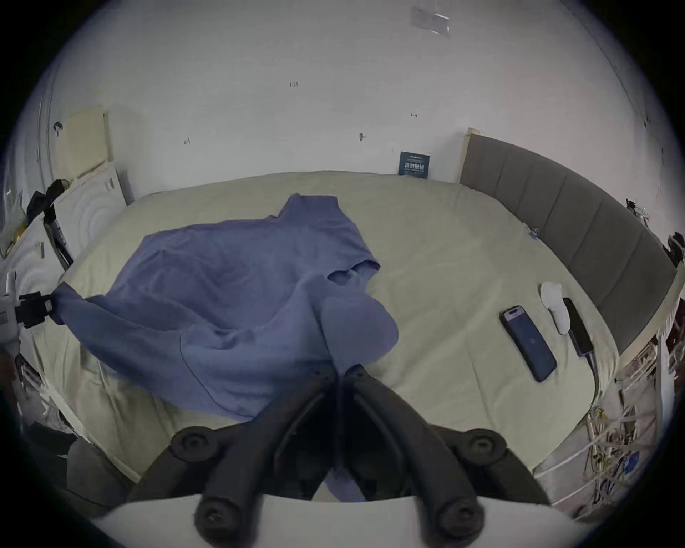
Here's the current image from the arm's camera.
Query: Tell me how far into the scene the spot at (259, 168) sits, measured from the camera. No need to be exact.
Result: It's 94 cm away.
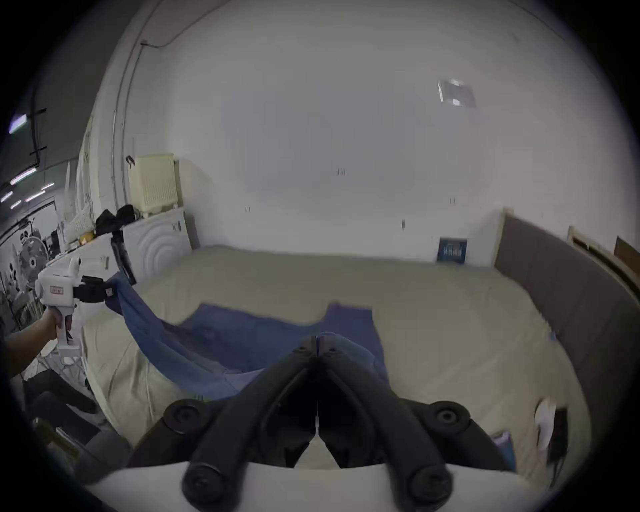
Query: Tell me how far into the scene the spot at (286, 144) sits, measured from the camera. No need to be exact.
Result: It's 97 cm away.
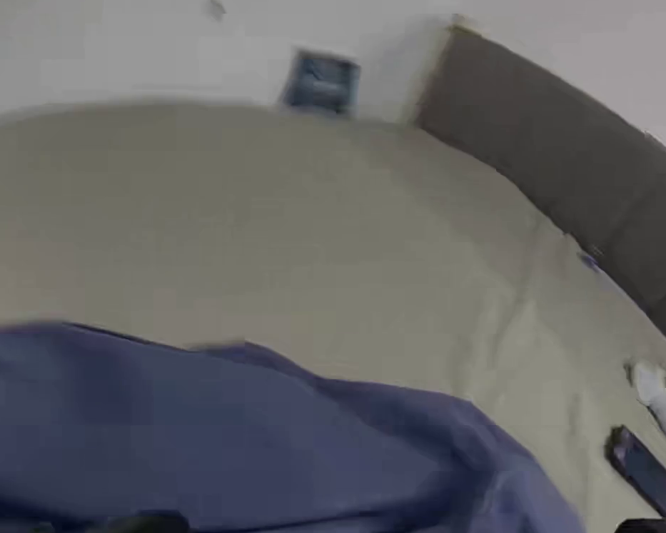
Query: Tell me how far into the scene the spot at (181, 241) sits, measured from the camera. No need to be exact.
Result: It's 44 cm away.
